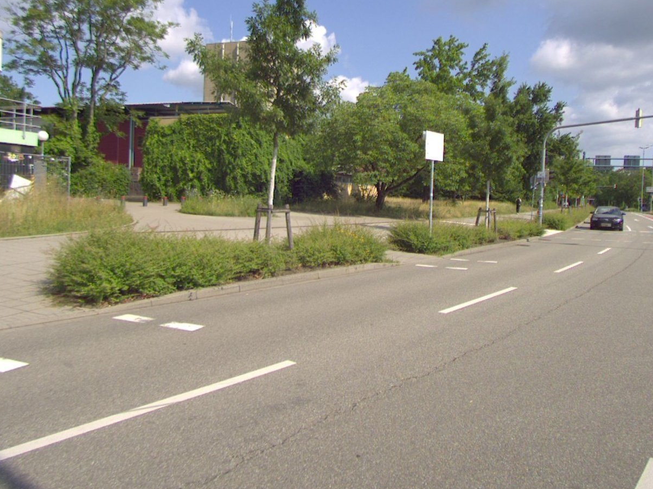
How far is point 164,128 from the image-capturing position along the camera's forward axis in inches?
1408

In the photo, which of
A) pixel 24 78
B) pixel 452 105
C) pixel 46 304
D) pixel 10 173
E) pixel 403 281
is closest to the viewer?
pixel 46 304

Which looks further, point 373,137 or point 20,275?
point 373,137

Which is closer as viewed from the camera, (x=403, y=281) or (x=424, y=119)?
(x=403, y=281)

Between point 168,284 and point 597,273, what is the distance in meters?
9.10

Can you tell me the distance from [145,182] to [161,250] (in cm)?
3022

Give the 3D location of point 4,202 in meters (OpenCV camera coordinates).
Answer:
(-8.12, -1.02, 13.43)

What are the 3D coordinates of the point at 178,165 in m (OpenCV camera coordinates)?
(-9.85, -5.09, 35.46)

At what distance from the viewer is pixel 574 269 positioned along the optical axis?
12450 millimetres

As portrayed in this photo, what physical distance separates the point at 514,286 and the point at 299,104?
16.4 ft

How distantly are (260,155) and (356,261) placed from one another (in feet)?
75.7

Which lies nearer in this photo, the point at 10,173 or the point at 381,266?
the point at 381,266

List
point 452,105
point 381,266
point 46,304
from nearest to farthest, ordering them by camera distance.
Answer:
point 46,304, point 381,266, point 452,105

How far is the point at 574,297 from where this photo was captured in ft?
28.5

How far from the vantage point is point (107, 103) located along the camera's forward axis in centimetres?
4278

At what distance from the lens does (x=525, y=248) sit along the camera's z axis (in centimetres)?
1794

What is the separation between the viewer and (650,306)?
316 inches

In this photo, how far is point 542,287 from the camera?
31.4 feet

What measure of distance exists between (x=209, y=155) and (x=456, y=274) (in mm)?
26665

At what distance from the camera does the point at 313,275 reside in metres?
10.0

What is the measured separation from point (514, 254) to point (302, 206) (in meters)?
18.7

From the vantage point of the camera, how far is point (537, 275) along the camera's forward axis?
11.2 metres

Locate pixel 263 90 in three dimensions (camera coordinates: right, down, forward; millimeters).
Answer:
(-1116, -2627, 9379)
